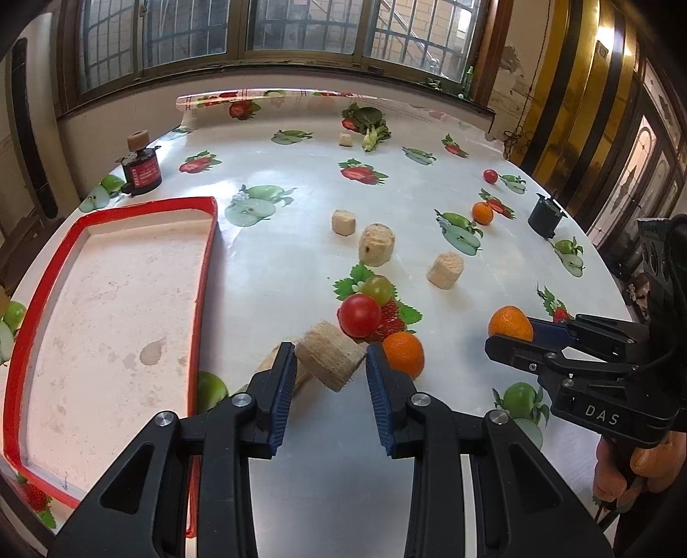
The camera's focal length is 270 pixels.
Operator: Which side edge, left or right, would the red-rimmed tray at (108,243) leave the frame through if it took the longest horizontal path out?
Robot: right
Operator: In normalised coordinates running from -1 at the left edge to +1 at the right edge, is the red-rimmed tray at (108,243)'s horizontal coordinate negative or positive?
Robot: negative
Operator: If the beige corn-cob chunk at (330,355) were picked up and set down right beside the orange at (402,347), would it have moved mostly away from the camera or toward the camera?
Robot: away from the camera
